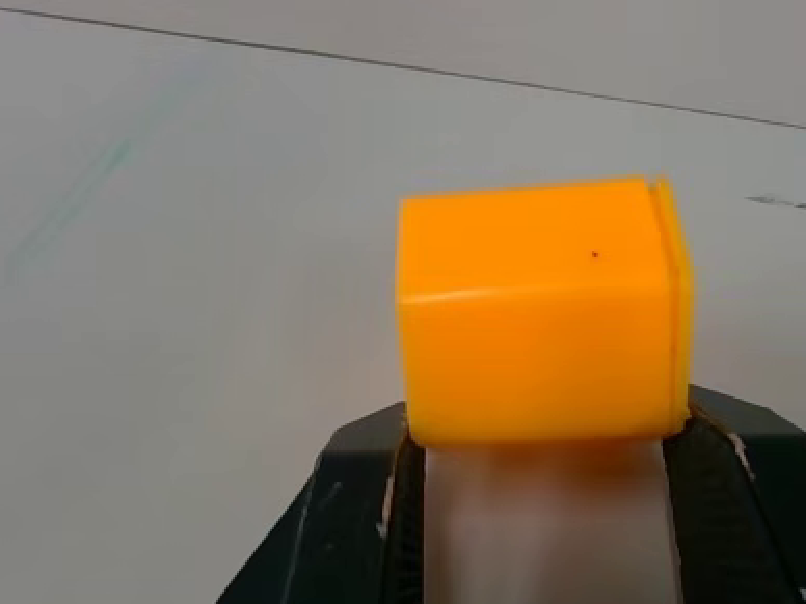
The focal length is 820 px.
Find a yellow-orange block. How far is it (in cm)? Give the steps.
Position in the image: (547, 293)
Edge pixels: (397, 317), (690, 306)
Size in pixels = √((690 - 397)² + (317 - 306)²) = 293 px
Physical size ≈ 2.9 cm
Distance from the camera = focal length × physical size / size in pixels = 820 × 2.9 / 293 = 8.1 cm
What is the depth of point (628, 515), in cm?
9.9
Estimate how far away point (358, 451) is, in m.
0.078
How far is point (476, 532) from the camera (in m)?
0.098
